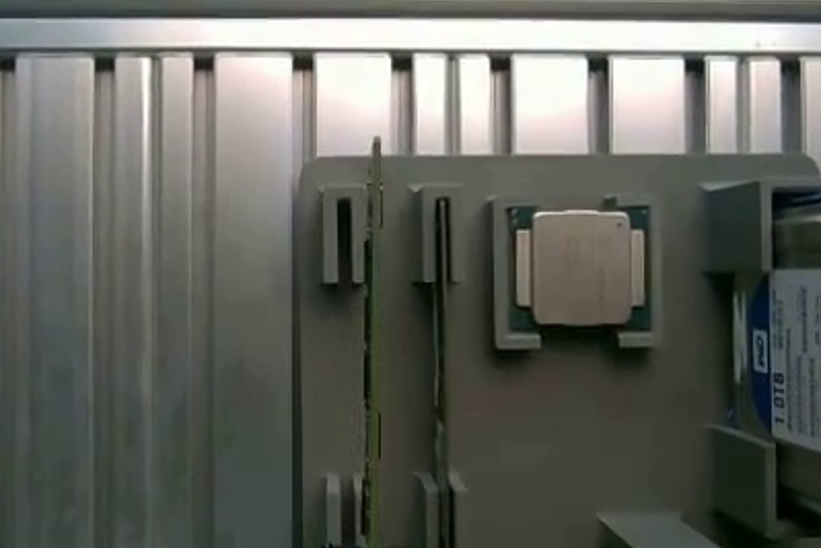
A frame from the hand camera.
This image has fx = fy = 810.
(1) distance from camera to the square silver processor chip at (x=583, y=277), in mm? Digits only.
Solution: 303
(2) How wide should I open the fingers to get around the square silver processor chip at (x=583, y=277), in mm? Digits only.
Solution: 37
